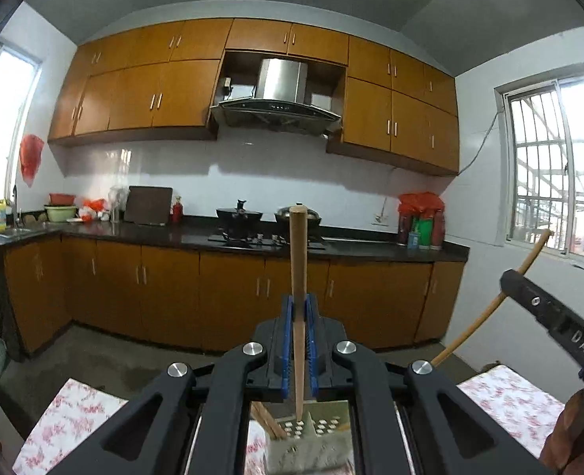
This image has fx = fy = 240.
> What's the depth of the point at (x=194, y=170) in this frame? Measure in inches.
68.8 inches
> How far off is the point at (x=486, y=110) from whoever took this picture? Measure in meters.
1.257 meters
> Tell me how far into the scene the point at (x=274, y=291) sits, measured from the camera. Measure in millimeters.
1380 millimeters
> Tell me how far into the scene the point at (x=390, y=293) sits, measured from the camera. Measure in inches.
58.9 inches
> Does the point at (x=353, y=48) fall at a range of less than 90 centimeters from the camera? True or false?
false
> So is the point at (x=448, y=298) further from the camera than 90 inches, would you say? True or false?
false
